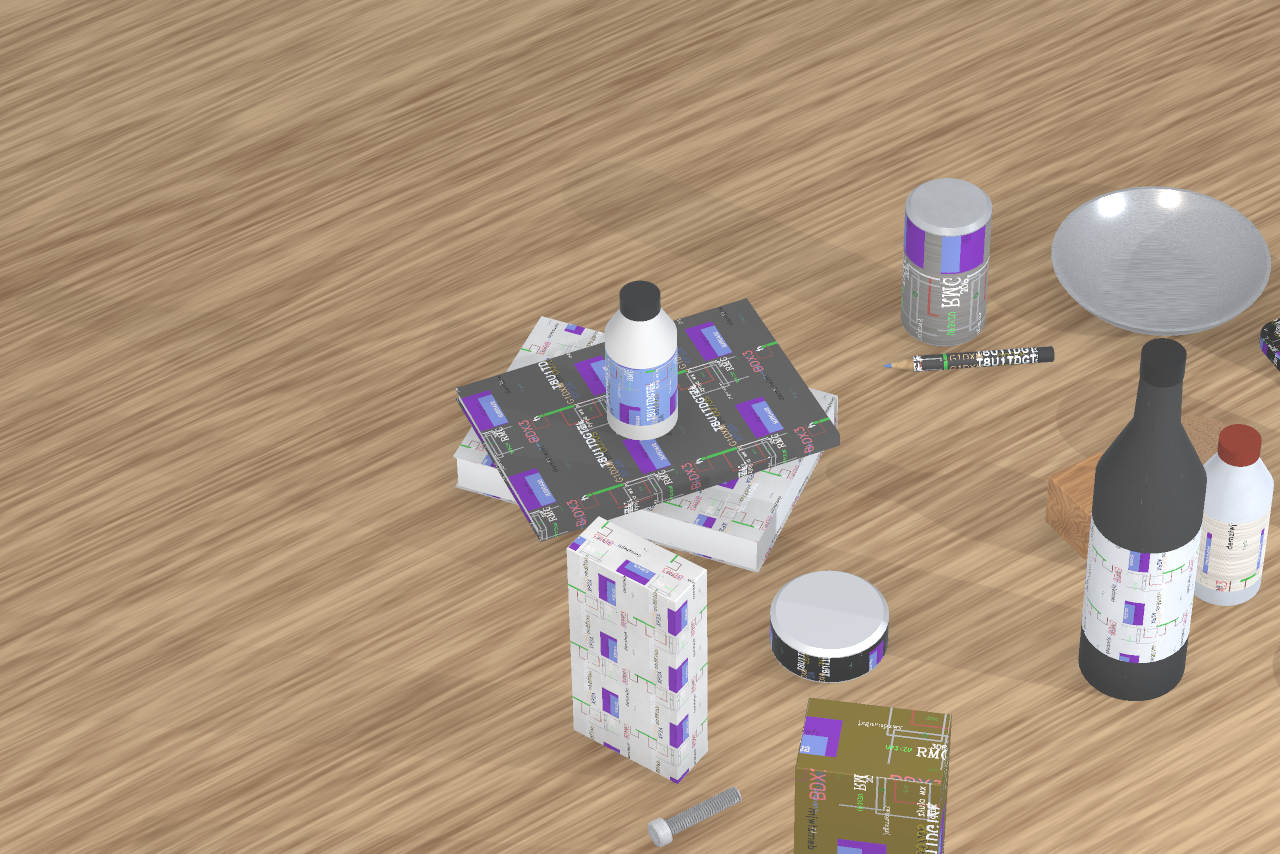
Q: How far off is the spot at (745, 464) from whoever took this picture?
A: The spot at (745, 464) sits 2.91 meters from the camera.
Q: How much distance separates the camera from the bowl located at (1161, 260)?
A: In camera coordinates, the bowl located at (1161, 260) has a depth of 3.13 meters.
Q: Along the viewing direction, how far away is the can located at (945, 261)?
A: In this image, the depth of the can located at (945, 261) is roughly 3.00 meters.
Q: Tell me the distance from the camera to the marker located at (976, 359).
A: The camera is separated from the marker located at (976, 359) by 3.04 meters.
